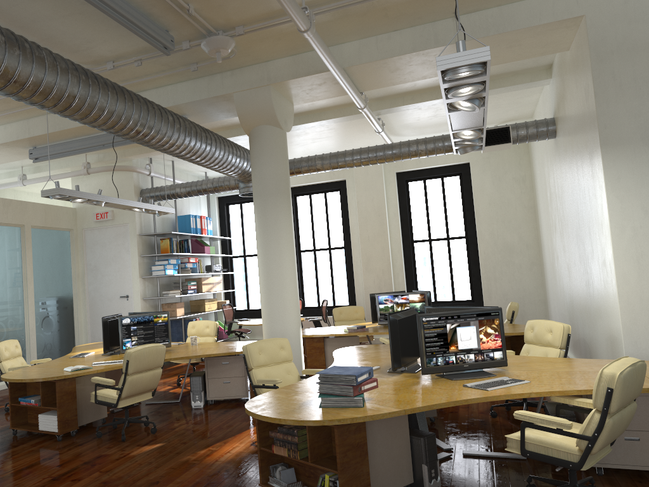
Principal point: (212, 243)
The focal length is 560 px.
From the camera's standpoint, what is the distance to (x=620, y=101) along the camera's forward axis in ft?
18.3

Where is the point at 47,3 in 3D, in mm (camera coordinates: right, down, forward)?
(-1580, -2297, 5383)

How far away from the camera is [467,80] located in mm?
3701

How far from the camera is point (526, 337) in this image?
20.8 feet

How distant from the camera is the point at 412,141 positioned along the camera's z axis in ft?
29.9

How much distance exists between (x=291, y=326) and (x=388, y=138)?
15.1ft

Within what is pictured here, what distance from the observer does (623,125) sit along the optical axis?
5.56 metres

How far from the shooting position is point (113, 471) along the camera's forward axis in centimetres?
518

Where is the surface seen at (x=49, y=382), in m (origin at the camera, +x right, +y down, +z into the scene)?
(-1.92, 1.63, 6.62)

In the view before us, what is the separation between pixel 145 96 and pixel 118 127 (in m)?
2.27

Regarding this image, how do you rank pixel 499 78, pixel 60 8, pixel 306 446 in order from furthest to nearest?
pixel 499 78, pixel 60 8, pixel 306 446

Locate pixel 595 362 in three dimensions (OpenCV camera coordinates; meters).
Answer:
(3.41, 1.06, 5.00)

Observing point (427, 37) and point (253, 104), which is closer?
point (427, 37)

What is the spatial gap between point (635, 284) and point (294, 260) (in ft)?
11.9

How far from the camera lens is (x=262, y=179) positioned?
294 inches

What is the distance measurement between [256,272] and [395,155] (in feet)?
38.0

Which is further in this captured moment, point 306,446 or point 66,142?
point 66,142

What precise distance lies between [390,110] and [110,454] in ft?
22.4

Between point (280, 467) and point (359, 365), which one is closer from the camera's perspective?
point (280, 467)

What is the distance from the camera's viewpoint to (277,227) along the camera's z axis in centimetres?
739

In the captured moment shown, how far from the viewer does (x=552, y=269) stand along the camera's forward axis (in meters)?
10.1

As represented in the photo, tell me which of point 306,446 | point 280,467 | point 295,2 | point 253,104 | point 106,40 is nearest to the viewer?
point 306,446

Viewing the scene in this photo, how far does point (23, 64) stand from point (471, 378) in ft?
14.5
